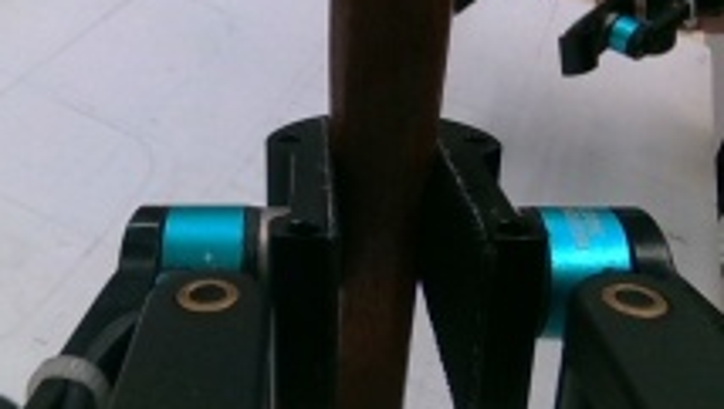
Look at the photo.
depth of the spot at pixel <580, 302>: 7.3 centimetres.
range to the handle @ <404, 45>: 8.4 centimetres.
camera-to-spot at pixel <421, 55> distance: 8.5 centimetres.
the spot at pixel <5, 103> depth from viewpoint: 36.4 centimetres.
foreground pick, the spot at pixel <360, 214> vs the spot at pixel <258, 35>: The spot at pixel <360, 214>.
